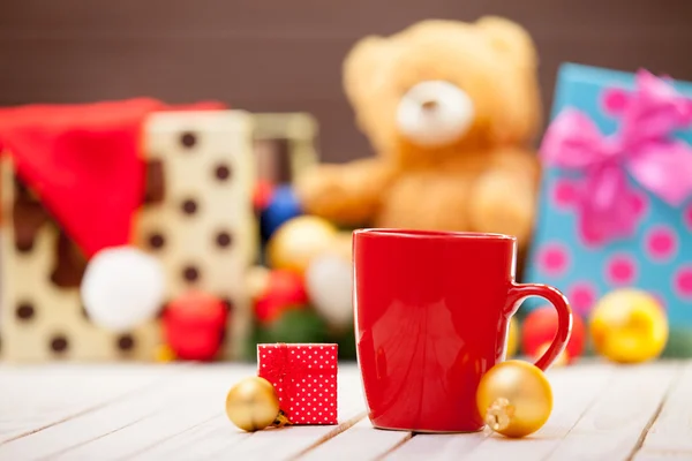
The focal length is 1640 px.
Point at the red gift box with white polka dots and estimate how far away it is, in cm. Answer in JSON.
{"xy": [302, 379], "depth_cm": 87.8}
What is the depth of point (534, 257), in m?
1.320
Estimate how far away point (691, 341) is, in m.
1.269
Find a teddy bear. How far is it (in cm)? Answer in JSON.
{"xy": [438, 131], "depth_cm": 130.3}
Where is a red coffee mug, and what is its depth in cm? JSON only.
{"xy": [436, 322], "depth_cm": 84.6}
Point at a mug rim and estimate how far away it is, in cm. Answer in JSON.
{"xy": [431, 234], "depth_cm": 85.5}
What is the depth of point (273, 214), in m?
1.371
